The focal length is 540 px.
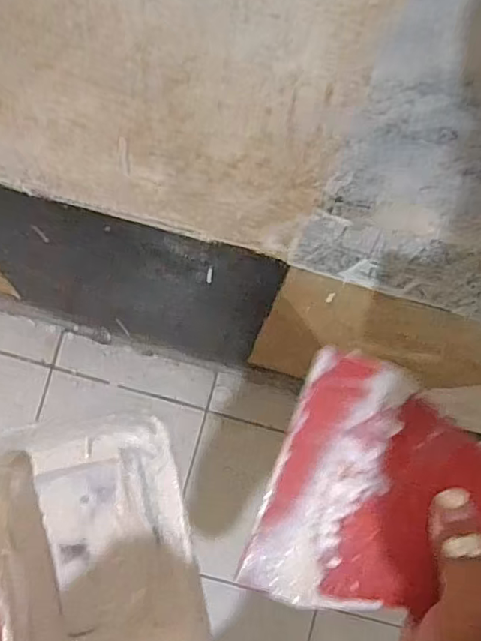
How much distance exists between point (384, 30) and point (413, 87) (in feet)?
0.117

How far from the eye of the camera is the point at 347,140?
14.61 inches

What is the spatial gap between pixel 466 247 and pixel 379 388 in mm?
225

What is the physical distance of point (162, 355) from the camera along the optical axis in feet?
3.445

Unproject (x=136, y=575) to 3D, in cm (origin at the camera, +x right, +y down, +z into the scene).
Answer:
(-7.0, 17.3, 33.4)

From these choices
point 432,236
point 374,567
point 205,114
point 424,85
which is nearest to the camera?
point 374,567

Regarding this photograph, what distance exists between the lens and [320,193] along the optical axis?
43.1 centimetres

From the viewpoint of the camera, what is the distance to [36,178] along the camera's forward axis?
53.8cm

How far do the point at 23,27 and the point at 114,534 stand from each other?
0.312m

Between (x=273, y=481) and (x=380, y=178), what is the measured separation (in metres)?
0.231

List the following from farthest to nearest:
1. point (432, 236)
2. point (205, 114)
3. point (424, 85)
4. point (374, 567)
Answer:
point (432, 236), point (205, 114), point (424, 85), point (374, 567)

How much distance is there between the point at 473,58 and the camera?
0.292 m

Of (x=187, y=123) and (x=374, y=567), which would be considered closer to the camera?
(x=374, y=567)

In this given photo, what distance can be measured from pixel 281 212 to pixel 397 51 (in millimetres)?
178

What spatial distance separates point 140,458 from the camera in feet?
1.171

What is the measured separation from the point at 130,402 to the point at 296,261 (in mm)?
568

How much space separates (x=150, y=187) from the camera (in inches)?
19.44

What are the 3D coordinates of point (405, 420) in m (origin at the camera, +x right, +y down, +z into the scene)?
(0.077, 0.049, 0.251)

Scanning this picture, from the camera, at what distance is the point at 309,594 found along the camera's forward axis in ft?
0.833

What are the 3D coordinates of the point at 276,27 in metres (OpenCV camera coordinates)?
(0.017, -0.138, 0.310)

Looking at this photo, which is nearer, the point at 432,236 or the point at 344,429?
the point at 344,429

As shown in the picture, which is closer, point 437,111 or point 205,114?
point 437,111

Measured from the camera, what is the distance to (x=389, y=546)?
0.823 feet
